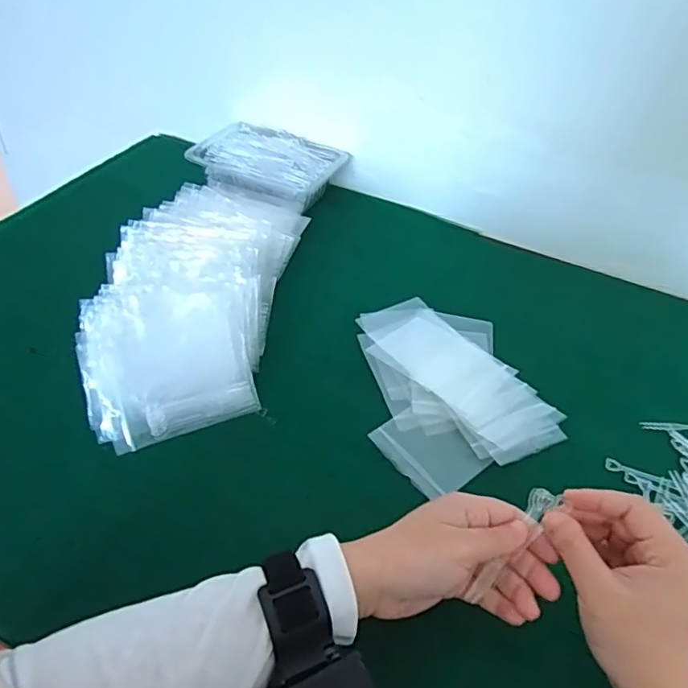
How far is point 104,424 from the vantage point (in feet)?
1.471

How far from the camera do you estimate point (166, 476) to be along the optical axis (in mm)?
466

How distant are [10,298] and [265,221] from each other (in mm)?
322

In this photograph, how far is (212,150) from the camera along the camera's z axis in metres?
0.712

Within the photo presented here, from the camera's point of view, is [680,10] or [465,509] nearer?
[465,509]

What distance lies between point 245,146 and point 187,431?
0.401 m

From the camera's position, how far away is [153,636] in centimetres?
30.6

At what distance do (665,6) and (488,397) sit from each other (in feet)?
1.658

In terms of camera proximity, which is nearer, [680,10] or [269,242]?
[269,242]

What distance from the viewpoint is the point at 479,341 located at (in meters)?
0.576

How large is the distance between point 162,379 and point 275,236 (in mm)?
190

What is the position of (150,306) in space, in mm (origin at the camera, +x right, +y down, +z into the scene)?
(-164, -32, 483)

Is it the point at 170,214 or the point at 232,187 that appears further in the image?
the point at 232,187

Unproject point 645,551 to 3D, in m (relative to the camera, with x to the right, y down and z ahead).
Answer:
(0.172, 0.118, 0.325)

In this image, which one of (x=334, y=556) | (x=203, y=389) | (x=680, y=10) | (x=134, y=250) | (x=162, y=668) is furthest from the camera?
(x=680, y=10)

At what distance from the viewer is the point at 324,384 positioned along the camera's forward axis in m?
0.514

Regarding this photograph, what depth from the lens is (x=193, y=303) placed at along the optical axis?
482 mm

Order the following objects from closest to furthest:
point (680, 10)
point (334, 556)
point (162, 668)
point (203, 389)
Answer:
1. point (162, 668)
2. point (334, 556)
3. point (203, 389)
4. point (680, 10)

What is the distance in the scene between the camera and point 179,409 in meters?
0.471

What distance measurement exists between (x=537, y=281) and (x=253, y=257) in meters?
0.353

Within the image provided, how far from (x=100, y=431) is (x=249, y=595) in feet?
0.669

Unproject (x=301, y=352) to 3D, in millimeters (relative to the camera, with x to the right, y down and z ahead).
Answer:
(-40, 8, 536)

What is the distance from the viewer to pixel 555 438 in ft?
1.615
